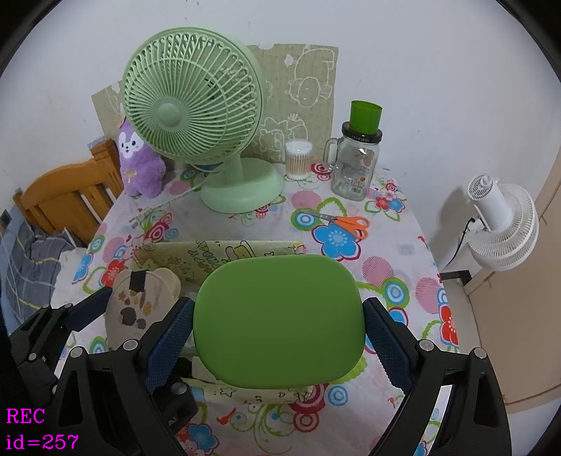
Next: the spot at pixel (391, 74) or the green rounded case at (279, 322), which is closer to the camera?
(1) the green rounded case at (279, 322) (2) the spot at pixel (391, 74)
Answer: (1) the green rounded case at (279, 322)
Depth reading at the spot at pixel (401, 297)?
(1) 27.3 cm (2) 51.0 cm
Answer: (1) 27.3 cm
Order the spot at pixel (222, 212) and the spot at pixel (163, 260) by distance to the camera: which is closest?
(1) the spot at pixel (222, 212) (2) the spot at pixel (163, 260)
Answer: (2) the spot at pixel (163, 260)
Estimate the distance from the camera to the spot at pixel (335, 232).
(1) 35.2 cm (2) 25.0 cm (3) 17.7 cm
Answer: (1) 35.2 cm
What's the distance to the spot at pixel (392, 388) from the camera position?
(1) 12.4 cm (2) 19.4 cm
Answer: (2) 19.4 cm
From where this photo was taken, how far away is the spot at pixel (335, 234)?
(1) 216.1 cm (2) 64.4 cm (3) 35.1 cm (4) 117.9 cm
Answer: (3) 35.1 cm
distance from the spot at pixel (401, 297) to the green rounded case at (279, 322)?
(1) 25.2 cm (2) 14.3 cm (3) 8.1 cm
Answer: (1) 25.2 cm
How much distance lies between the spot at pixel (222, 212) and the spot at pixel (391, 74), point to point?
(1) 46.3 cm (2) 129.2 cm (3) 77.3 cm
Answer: (1) 46.3 cm
